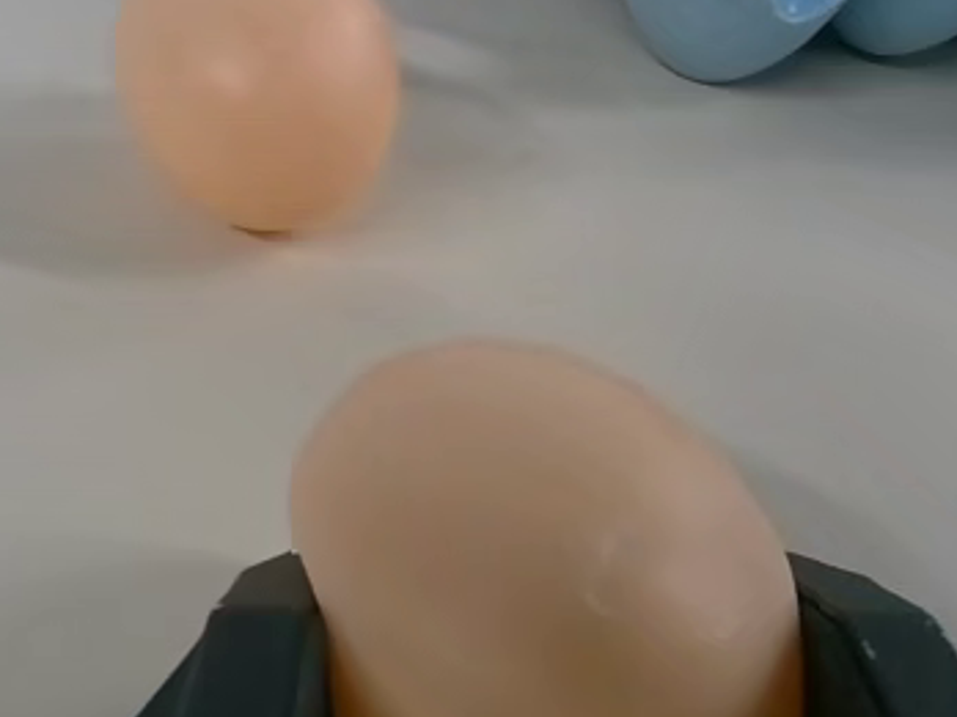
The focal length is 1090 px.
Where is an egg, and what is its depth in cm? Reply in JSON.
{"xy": [556, 594], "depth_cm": 7.5}
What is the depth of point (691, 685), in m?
0.075
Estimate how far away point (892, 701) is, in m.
0.070
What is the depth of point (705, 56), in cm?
20.6
